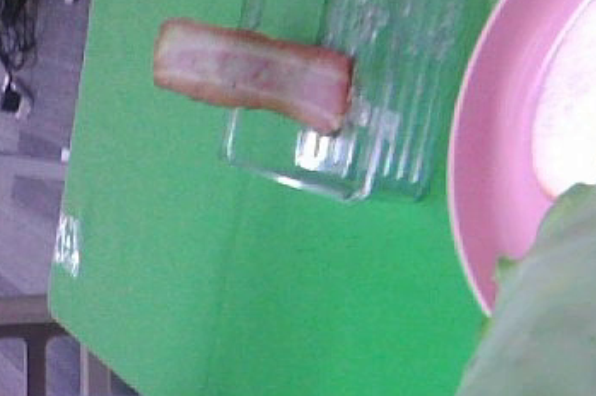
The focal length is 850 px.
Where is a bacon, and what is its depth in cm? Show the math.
Location: (212, 64)
Edges: (155, 46), (348, 96)
Apparent size = sqrt((348 - 155)**2 + (96 - 46)**2) = 199 px
Real size ~ 11.3 cm
Depth = focal length * real size / apparent size = 850 * 11.3 / 199 = 48.3 cm
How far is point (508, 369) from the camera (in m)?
0.118
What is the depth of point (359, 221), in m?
0.491
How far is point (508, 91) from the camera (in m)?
0.389
